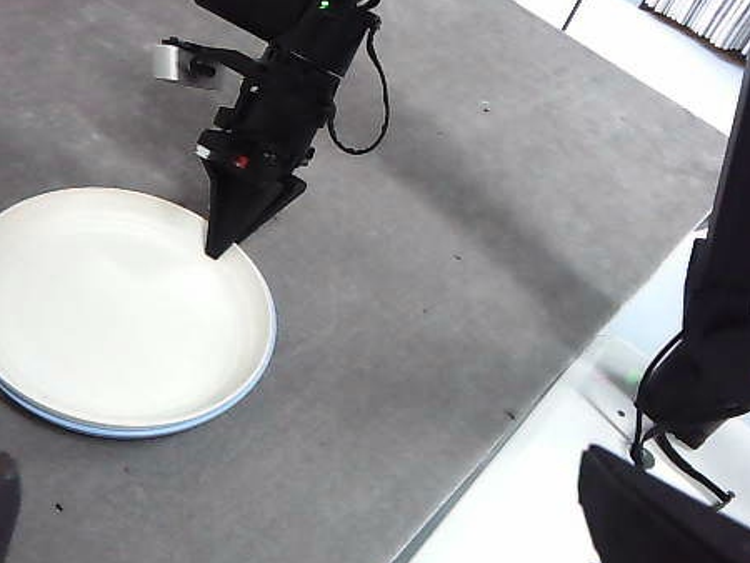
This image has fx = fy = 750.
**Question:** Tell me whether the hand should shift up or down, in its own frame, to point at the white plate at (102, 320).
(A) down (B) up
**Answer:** A

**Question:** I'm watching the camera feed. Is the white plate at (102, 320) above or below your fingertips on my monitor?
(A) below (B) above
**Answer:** B

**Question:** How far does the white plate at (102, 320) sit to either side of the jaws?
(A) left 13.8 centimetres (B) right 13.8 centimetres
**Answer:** A

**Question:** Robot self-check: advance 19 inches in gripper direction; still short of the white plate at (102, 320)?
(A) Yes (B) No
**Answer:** B

